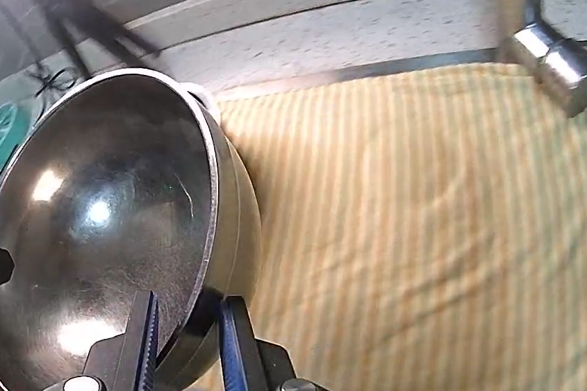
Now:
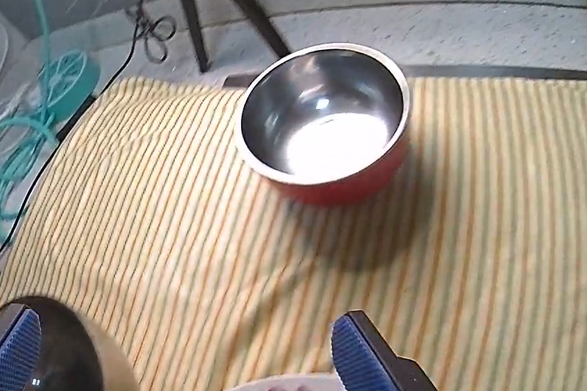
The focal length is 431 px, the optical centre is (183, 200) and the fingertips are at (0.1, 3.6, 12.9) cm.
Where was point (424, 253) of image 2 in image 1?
[253, 266]
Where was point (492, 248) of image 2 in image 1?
[314, 256]
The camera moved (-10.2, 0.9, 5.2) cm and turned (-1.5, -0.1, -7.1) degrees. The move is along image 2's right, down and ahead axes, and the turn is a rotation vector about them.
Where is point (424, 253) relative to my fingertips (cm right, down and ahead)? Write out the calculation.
Same point in image 1: (253, 266)
Lens distortion: too large to triangulate
Depth by eye: about 22.2 cm
Right of the camera: about 14.1 cm
Down from the camera: about 3.1 cm
From the fingertips = (right, down, depth) - fingertips = (14.1, 3.1, 22.2) - (0.1, 3.6, 12.9) = (14.0, -0.5, 9.3) cm
Would closing now pinch that exact spot? no
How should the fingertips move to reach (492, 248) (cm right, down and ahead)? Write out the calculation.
Same point in image 1: (314, 256)
Lens distortion: too large to triangulate
Depth by eye: about 20.0 cm
Right of the camera: about 17.7 cm
Down from the camera: about 2.8 cm
From the fingertips = (right, down, depth) - fingertips = (17.7, 2.8, 20.0) - (0.1, 3.6, 12.9) = (17.6, -0.8, 7.1) cm
Would closing now pinch that exact spot? no
